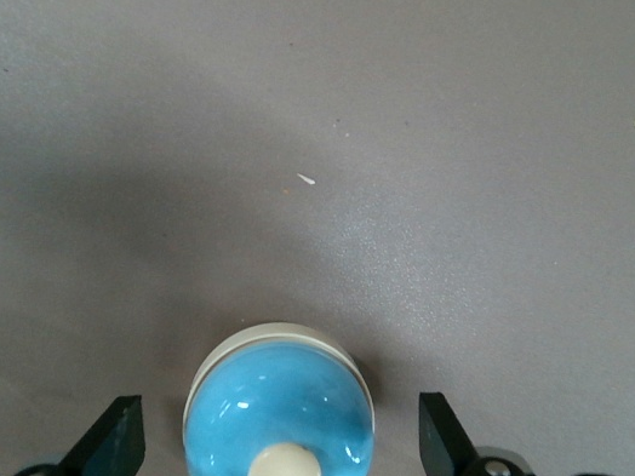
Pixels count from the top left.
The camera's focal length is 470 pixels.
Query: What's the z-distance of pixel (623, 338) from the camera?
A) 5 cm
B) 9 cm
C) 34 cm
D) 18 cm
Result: D) 18 cm
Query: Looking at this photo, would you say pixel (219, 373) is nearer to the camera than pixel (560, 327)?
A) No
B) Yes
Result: B) Yes
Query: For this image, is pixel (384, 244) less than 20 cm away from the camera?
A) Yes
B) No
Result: A) Yes
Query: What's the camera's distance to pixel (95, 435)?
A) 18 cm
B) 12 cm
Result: B) 12 cm
